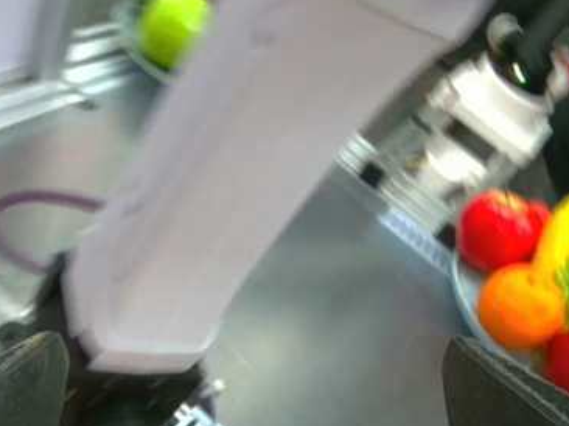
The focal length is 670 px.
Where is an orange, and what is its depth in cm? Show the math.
Pixel: (521, 299)
Opposite edges: (490, 275), (550, 336)
Apparent size = sqrt((550 - 490)^2 + (336 - 275)^2) = 86 px
Real size: about 7.4 cm
Distance = focal length * real size / apparent size = 670 * 7.4 / 86 = 57.7 cm
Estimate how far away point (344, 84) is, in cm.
20.0
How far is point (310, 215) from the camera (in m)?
0.664
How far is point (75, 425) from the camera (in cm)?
30.2
